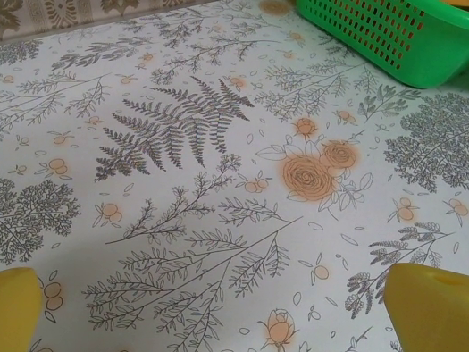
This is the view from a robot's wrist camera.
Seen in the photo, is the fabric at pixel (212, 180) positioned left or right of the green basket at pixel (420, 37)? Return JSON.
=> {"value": "left"}
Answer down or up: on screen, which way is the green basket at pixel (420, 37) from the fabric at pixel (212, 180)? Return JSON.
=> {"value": "up"}
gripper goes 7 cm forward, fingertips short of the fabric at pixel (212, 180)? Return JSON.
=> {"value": true}
